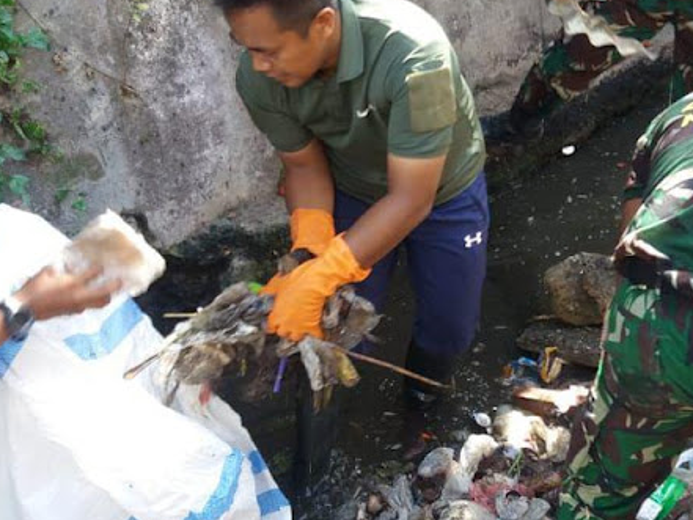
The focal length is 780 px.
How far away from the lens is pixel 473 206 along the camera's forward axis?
2.60m

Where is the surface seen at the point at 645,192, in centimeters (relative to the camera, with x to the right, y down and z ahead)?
(72, -16, 195)

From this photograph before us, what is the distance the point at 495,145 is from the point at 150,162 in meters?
2.02

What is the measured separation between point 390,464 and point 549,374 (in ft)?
2.53

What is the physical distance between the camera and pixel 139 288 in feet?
6.44

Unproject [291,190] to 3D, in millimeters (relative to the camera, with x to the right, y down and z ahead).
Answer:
(-182, -227, 2558)

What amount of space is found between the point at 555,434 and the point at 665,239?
147cm

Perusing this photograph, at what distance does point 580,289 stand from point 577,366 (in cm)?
33

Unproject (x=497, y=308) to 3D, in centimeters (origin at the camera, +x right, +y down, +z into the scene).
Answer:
(69, 23, 366)

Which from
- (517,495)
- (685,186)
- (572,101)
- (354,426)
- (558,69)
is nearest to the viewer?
(685,186)

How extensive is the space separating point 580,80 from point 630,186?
81.1 inches

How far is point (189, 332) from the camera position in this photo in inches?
89.9

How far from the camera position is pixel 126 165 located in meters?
3.17

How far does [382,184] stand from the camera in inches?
98.2

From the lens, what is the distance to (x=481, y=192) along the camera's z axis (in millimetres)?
2651

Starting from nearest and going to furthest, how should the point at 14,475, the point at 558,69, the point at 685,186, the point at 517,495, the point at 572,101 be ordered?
1. the point at 685,186
2. the point at 14,475
3. the point at 517,495
4. the point at 558,69
5. the point at 572,101

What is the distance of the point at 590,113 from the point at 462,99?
2629 mm

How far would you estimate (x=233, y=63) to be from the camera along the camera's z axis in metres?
3.33

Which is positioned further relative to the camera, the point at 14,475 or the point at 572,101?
the point at 572,101

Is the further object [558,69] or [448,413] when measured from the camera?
[558,69]

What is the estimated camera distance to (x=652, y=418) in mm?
1822

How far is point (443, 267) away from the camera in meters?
2.62

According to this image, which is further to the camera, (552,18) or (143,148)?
(552,18)
